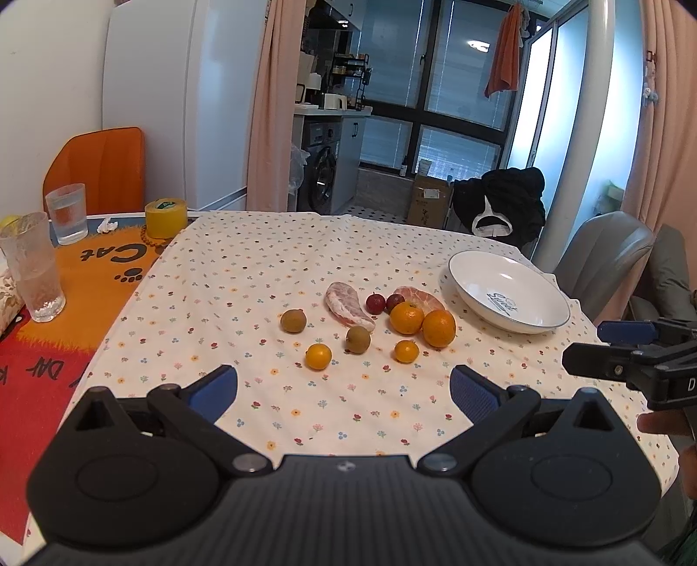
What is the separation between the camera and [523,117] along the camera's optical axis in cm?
194.5

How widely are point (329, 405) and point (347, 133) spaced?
7.629ft

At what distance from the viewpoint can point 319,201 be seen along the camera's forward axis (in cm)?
204.1

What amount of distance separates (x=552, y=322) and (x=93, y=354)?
589 mm

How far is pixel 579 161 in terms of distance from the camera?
40.96 inches

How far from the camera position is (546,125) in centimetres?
149.9

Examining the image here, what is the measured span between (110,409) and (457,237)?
2.284 ft

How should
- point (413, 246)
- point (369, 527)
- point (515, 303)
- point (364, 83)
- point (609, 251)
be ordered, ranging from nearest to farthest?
point (369, 527) < point (515, 303) < point (413, 246) < point (609, 251) < point (364, 83)

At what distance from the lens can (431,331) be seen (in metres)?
0.344

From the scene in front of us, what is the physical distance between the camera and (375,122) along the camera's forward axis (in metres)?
2.672

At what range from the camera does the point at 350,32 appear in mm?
2229

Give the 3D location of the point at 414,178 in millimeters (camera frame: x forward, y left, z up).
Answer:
(2732, -613, 1010)

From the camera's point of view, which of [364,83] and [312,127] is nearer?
[312,127]

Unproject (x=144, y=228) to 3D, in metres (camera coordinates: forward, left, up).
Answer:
(0.511, 0.371, 0.116)

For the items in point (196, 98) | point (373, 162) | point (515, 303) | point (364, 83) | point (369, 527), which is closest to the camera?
point (369, 527)

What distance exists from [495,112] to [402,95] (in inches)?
33.04

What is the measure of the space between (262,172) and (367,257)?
92.3 cm

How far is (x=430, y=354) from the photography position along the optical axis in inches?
13.62

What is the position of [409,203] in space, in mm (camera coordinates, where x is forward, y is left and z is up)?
(2720, -556, 765)

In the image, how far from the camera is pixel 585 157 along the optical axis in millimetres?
1015

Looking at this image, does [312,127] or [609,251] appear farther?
[312,127]

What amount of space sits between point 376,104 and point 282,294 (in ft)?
9.086

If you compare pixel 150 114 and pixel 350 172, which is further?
pixel 350 172
